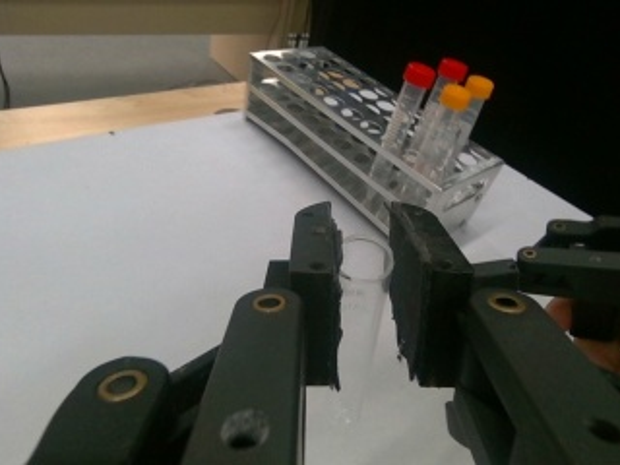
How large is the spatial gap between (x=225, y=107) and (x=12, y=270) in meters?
0.314

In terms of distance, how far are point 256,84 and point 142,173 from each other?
15.3 cm

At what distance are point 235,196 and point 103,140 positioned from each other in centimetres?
13.3

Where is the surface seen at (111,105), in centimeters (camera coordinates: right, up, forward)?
(-21.7, 13.9, 46.2)

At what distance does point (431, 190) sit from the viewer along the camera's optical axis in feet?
1.013

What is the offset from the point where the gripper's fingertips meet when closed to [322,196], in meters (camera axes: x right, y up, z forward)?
(0.000, 0.035, 0.277)

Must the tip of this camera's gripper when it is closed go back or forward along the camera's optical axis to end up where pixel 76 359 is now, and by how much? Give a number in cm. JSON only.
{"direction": "forward", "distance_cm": 11.9}

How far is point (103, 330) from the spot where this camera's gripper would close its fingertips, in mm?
197

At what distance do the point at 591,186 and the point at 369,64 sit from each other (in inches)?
29.20

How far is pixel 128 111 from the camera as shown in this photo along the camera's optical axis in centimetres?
46.1

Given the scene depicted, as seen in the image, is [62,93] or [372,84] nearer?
[372,84]

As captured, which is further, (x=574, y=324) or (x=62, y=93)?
(x=62, y=93)

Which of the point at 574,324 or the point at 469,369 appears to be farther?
the point at 574,324

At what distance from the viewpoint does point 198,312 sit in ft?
0.882

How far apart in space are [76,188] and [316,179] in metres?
0.204

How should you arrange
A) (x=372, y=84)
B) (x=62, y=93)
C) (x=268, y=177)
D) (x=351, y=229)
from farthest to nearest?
(x=62, y=93)
(x=372, y=84)
(x=268, y=177)
(x=351, y=229)

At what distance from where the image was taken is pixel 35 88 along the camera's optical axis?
1.659 metres

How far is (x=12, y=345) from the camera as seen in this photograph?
22.8 cm

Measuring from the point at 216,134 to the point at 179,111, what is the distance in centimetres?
8.7

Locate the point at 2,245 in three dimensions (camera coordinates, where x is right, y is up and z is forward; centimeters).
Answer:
(-19.9, -0.8, 27.5)

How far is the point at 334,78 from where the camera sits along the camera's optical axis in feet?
1.369

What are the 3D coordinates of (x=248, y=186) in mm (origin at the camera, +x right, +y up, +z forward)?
(-54, 40, 375)

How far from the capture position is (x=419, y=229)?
9.5cm

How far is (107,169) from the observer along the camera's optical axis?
352mm

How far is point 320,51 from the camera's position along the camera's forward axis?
1.538ft

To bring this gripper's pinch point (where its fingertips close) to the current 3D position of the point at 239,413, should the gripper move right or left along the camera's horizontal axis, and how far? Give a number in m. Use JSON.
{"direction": "left", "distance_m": 0.020}

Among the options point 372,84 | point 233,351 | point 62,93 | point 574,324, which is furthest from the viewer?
point 62,93
